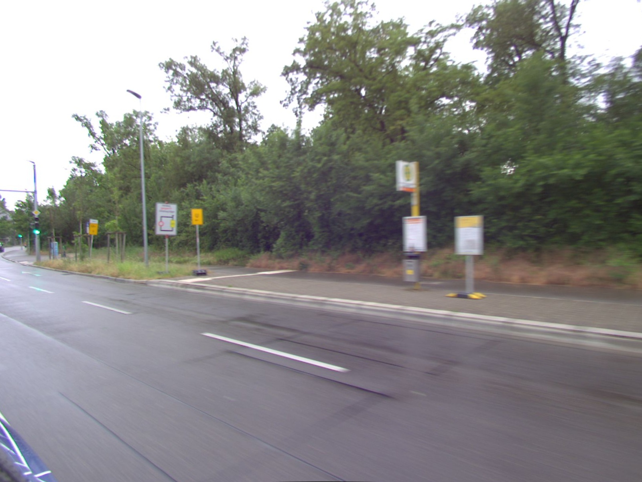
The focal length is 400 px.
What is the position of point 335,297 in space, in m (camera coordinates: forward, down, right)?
(9.40, 1.30, 0.34)

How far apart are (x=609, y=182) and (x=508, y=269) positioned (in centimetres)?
361

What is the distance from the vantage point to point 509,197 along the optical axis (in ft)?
43.2

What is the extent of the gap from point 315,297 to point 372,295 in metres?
1.37

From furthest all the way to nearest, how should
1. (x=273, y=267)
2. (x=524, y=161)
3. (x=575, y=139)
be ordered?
(x=273, y=267) → (x=524, y=161) → (x=575, y=139)

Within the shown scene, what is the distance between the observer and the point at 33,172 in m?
33.1

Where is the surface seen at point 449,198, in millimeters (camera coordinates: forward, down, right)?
(14546, -1516, 4697)

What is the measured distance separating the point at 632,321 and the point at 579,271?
5668 mm

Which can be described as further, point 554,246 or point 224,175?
point 224,175

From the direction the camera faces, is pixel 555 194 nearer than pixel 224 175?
Yes

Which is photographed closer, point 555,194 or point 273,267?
point 555,194

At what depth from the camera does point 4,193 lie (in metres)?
31.9

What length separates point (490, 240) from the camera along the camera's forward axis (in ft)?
47.7

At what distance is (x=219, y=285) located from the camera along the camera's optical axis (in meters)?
12.8

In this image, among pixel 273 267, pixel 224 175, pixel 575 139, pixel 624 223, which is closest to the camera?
pixel 624 223

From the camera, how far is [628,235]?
11.4m

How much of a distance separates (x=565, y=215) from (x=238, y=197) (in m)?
17.6

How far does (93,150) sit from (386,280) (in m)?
78.2

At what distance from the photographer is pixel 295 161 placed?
20.0 m

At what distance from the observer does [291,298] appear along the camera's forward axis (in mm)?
9795

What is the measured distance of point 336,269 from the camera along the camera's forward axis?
16464 millimetres

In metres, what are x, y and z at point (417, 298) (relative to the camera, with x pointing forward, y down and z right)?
(8.84, 1.24, 2.13)

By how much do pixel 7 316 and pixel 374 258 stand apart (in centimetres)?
1255
